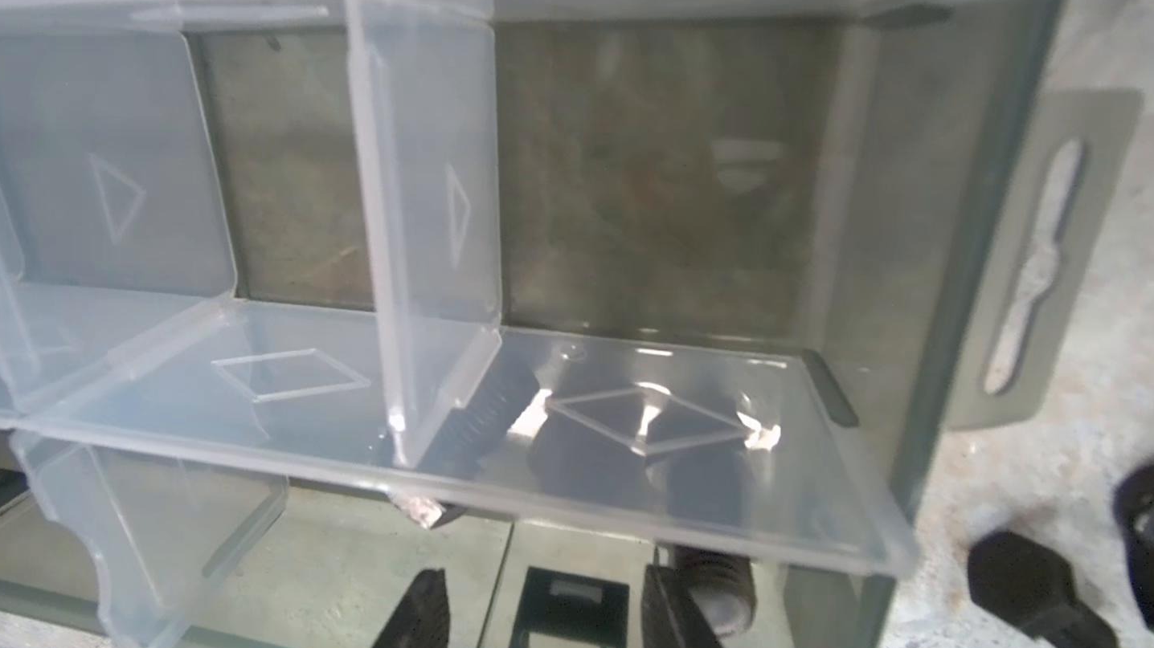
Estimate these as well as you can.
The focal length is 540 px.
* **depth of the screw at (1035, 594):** 0.124 m
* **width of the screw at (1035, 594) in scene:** 0.019 m
